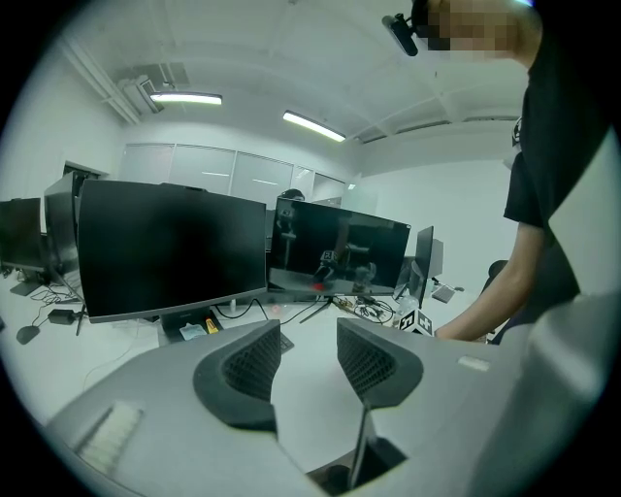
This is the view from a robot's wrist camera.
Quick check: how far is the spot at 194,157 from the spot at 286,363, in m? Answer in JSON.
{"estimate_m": 3.304}
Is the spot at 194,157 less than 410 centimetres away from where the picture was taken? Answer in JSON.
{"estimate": true}
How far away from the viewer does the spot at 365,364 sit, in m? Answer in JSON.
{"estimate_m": 0.074}
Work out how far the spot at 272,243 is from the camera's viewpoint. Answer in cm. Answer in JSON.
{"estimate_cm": 52.5}
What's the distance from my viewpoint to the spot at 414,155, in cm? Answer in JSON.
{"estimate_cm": 227.3}
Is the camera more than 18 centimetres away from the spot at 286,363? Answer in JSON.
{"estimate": true}
